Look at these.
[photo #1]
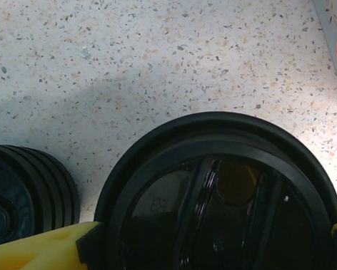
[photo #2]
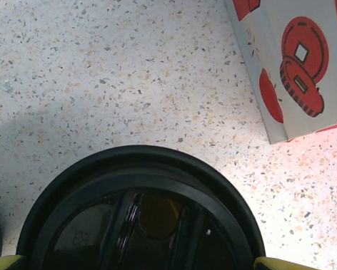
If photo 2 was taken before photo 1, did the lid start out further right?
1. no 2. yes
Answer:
1
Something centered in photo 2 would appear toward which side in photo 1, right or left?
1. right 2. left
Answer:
1
